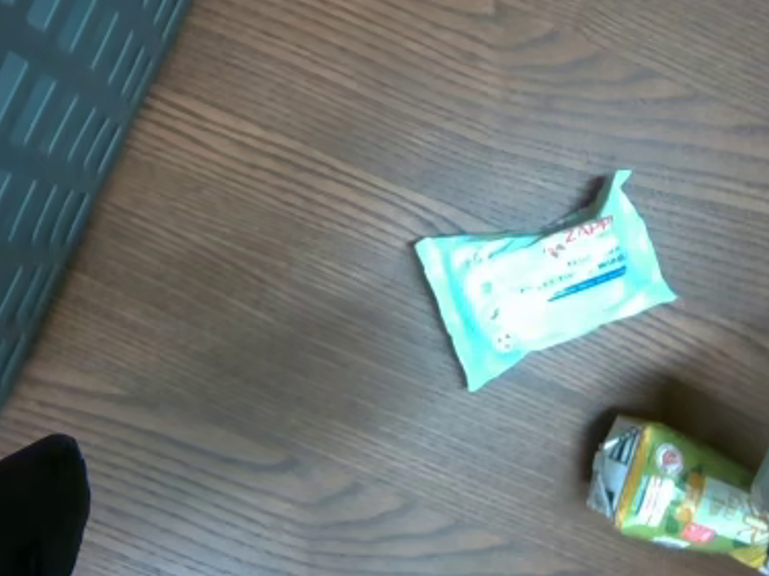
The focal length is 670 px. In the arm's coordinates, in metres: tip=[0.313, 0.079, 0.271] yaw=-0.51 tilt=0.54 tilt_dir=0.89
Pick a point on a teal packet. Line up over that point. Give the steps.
Teal packet: at (530, 290)
Going straight down, the gripper lands at: (371, 338)
Error right in the image ≈ 0.082 m
Error up in the image ≈ 0.028 m
Image right, in the arm's axes = (cos(yaw), sin(yaw)) = (cos(-0.51), sin(-0.51)) = (0.873, -0.488)
Image up, in the arm's axes = (-sin(yaw), cos(yaw)) = (0.488, 0.873)
Move = error right × image right + error up × image up = 0.082 × (0.873, -0.488) + 0.028 × (0.488, 0.873) = (0.085, -0.016) m
Goal = tip + move = (0.313, 0.079) + (0.085, -0.016) = (0.398, 0.063) m
Distance to move = √(0.085² + (-0.016)²) = 0.086 m
Lined up to begin with (within 0.02 m)? 0.086 ≥ 0.02, so no
